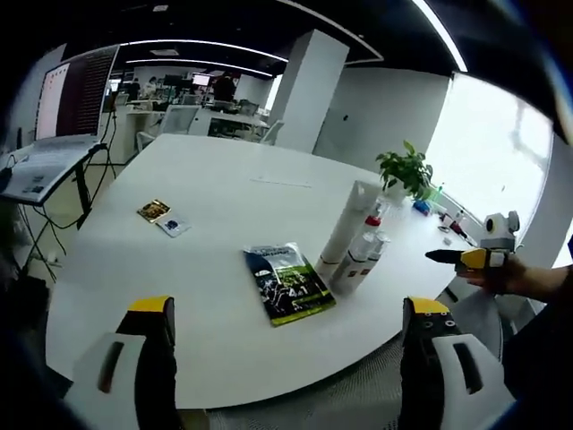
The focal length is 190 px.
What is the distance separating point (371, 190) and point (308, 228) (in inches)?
9.04

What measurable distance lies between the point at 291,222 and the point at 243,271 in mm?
208

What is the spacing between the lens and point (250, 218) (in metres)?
0.44

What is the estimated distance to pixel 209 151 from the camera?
30.08 inches

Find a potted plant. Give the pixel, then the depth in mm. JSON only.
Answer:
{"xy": [405, 172], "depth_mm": 911}

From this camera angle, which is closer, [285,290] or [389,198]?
[285,290]

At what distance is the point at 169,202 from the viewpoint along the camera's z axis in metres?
0.38

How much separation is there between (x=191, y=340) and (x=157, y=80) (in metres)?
6.04

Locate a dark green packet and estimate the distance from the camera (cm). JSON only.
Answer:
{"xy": [288, 282], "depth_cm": 30.2}

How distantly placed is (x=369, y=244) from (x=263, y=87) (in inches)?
262.79

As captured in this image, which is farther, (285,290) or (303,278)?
(303,278)

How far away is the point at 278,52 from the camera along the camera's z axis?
3.67m

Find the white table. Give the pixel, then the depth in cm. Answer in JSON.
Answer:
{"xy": [206, 197], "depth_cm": 45.2}

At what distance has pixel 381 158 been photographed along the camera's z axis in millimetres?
1039

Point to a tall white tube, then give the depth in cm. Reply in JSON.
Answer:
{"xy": [347, 224], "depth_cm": 28.7}

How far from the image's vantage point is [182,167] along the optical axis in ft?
1.82

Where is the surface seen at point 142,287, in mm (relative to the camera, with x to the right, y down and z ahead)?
(-216, 105, 200)

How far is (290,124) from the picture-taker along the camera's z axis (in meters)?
2.76

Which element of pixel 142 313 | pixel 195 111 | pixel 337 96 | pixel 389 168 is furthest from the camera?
pixel 337 96

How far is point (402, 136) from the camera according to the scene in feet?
7.40

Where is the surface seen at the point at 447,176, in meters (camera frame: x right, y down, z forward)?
(1.966, -0.489, 1.736)
